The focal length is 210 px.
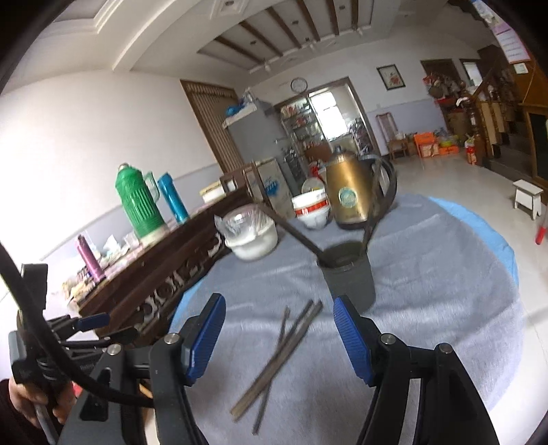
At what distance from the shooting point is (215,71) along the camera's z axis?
2.548m

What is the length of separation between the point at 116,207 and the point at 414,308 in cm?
182.1

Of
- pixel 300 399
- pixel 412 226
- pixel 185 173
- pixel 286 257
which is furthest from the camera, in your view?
pixel 185 173

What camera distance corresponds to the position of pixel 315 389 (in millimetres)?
223

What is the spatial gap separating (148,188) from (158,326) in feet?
1.725

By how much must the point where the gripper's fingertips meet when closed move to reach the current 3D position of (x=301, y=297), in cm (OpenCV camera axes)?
(4.7, 7.7, 28.7)

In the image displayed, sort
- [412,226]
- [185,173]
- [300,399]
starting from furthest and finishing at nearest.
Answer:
[185,173] → [412,226] → [300,399]

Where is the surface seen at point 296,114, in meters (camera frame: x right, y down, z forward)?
(0.415, -2.851, 4.107)

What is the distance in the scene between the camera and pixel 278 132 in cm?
304.0

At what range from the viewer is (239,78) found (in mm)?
3262

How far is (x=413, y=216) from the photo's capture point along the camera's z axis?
48.5 cm

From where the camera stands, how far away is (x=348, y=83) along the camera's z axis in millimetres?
3336

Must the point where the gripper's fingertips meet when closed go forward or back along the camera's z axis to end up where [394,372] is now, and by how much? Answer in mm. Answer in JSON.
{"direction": "back", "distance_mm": 71}

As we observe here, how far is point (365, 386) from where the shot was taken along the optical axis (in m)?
0.197

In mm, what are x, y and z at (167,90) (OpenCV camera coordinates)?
(-1411, -1924, 1889)

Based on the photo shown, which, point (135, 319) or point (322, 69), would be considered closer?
point (135, 319)

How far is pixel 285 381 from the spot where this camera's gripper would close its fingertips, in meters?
0.206

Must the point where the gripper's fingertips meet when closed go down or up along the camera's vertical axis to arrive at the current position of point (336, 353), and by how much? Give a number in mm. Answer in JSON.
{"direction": "down", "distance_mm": 125}

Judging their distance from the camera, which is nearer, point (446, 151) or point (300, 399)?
point (300, 399)

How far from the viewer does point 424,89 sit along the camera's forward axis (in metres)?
2.768

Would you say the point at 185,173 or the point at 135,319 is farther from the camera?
the point at 185,173

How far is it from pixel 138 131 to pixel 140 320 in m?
1.936

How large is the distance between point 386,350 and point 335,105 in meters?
5.052

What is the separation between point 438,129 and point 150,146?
203.84 inches

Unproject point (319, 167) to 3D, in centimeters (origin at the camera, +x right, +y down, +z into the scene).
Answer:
(85.4, -153.2, 413.5)

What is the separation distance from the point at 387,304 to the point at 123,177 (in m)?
0.898

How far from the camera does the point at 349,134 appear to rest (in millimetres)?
4145
